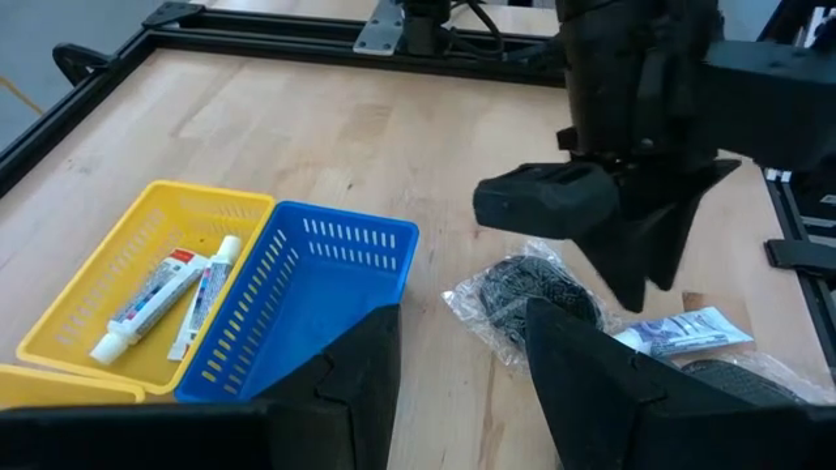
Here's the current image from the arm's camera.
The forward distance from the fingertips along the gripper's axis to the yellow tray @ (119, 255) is 191 mm.
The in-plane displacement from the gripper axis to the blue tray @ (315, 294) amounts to 95 mm left and 100 mm down.
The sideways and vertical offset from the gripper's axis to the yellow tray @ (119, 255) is 235 mm left and 62 mm down.
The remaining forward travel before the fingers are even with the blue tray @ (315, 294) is 202 mm.
